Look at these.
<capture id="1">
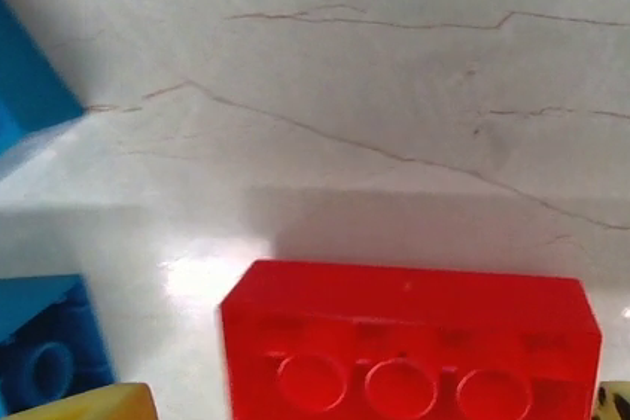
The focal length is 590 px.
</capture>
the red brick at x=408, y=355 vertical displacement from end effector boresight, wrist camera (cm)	0.4 up
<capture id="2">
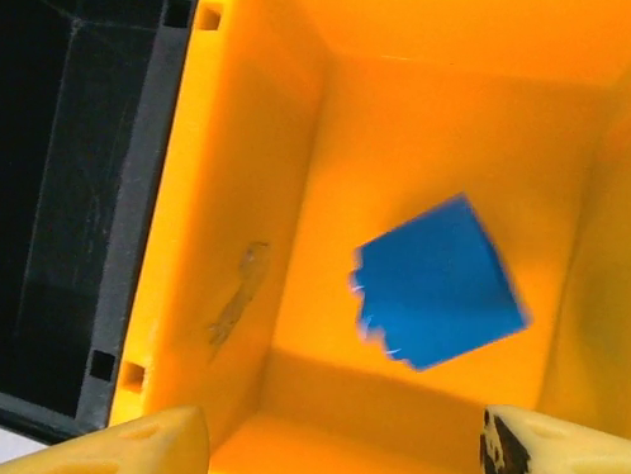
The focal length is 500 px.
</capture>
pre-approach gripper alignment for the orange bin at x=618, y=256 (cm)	6.8 right and 1.6 up
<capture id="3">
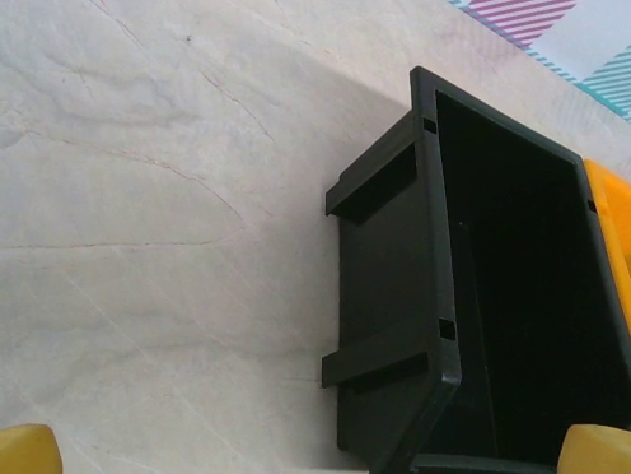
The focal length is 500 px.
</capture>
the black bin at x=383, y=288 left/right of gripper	right
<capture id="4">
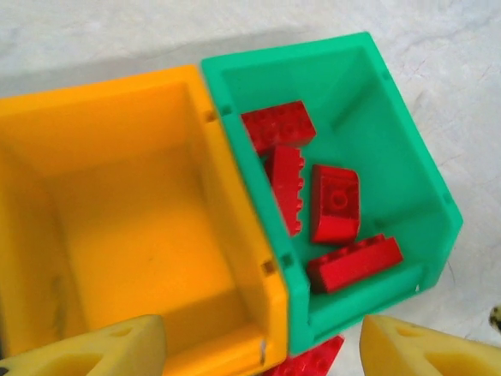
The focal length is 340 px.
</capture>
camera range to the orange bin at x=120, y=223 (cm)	23.2
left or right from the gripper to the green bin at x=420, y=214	right
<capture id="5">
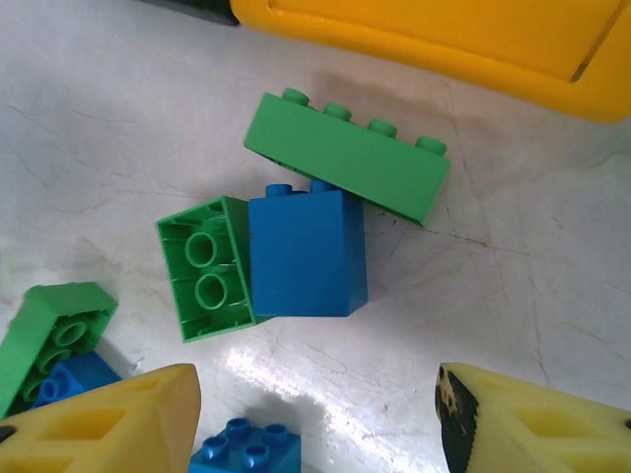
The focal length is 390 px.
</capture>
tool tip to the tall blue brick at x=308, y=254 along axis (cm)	3.8
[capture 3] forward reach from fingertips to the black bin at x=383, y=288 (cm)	11.8
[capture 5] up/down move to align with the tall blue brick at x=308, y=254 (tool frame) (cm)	1.5 up
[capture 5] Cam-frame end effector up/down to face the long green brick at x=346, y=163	up
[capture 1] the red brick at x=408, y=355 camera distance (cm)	9.9
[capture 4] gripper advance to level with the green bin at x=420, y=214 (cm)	13.0
